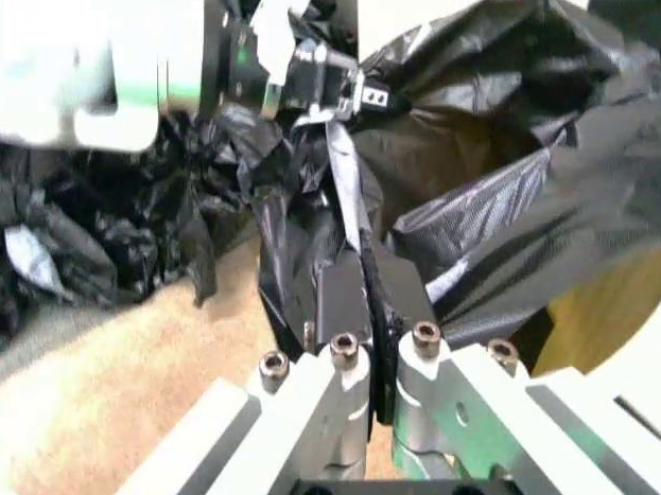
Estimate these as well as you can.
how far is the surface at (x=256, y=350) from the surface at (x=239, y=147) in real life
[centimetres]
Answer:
34.1 centimeters.
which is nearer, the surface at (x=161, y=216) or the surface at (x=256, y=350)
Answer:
The surface at (x=256, y=350).
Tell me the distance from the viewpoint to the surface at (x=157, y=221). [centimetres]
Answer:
72.0 centimeters.
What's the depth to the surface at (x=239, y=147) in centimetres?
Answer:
75.4 centimeters.
